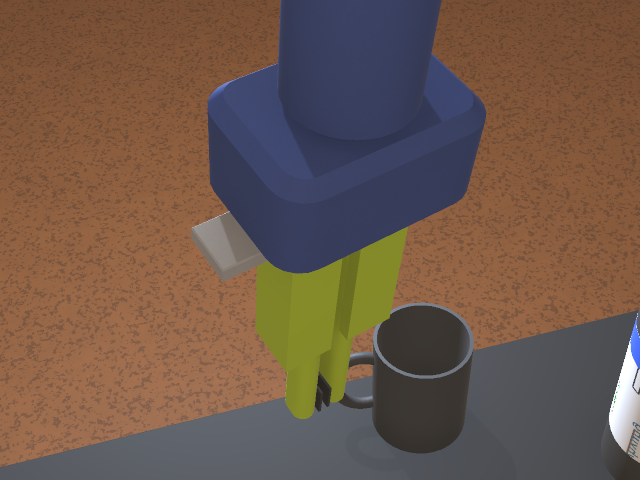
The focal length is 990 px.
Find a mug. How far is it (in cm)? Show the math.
Pixel: (412, 398)
Edge pixels: (392, 445), (429, 303)
Apparent size = sqrt((429 - 392)**2 + (445 - 303)**2) = 147 px
Actual size ~ 12.5 cm
Depth = focal length * actual size / apparent size = 990 * 12.5 / 147 = 84.2 cm
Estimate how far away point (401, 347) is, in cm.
85.7
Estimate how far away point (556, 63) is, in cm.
234.9
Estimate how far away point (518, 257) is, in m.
1.876
